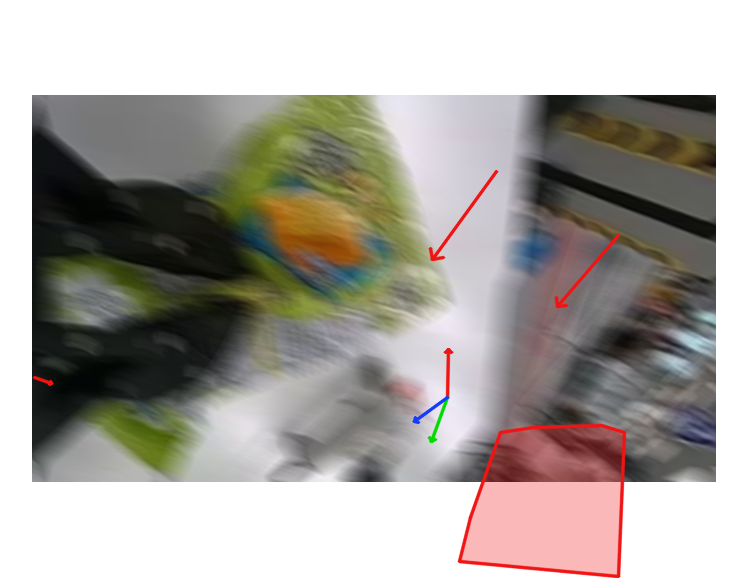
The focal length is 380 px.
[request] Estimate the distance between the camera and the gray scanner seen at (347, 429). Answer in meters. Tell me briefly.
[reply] Approximately 0.50 metres.
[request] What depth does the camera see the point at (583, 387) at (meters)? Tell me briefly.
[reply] I'd estimate 10.08 metres.
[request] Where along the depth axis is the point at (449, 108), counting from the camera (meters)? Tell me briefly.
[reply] Roughly 0.35 metres.
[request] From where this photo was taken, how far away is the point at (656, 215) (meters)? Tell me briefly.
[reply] Its depth is about 1.28 metres.
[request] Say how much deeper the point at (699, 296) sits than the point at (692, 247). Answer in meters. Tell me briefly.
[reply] Roughly 8.20 metres farther from the camera.
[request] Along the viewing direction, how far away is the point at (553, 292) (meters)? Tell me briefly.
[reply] The camera is 4.00 metres from the point at (553, 292).
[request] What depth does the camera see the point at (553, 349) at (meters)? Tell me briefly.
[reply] The camera is 5.72 metres from the point at (553, 349).
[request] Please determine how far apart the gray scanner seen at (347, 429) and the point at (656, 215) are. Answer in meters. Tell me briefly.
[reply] My estimate is 1.34 metres.
